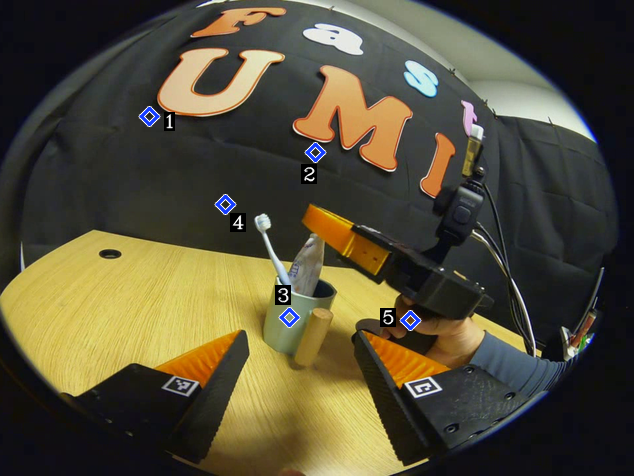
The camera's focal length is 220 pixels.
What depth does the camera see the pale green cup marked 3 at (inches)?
9.0
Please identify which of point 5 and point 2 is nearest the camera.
point 5
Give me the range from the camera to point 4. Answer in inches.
20.2
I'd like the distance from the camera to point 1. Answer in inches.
13.0
